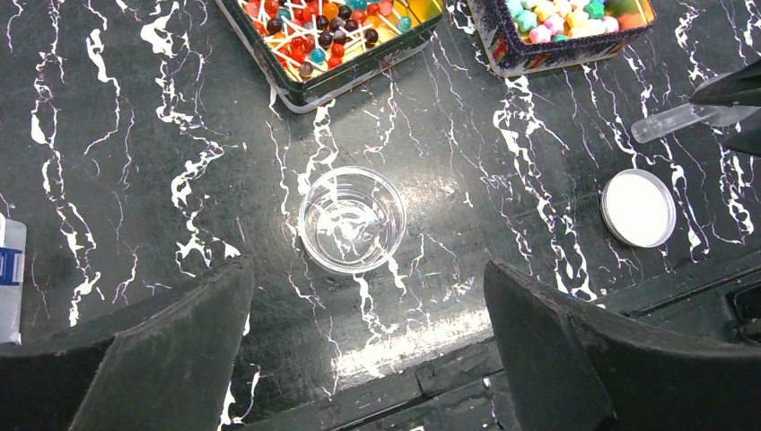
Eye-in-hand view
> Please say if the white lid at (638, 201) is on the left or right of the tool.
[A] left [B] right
B
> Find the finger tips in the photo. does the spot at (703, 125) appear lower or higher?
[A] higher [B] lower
A
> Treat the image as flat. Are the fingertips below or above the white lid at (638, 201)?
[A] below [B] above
A
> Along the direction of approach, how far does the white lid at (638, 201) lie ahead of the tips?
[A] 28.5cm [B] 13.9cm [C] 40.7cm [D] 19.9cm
D
